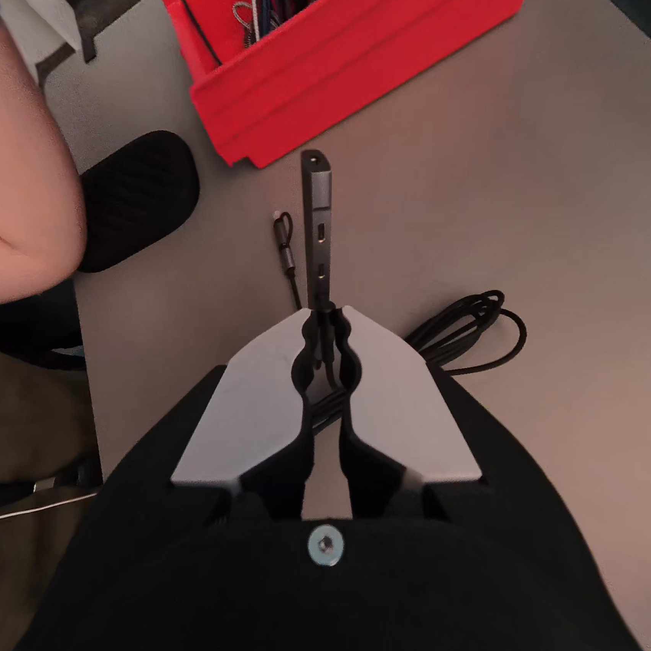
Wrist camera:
Relative to the camera, pixel x=14, y=639 sits at a depth of 221 mm.
Straight-line distance, the dark grey hub seen at x=317, y=216 to pixel x=368, y=252: 155 mm.
From pixel x=413, y=373 to pixel x=60, y=10 it is 2846 mm.
Pixel x=368, y=252 lies at roughly 267 mm from the camera.
Of the dark grey hub seen at x=317, y=216 and pixel x=165, y=538, the one with the larger depth is the dark grey hub seen at x=317, y=216.
As for pixel x=375, y=229 and pixel x=60, y=10, the farther away is pixel x=60, y=10.
The camera is separated from pixel x=354, y=185 by 284 mm.
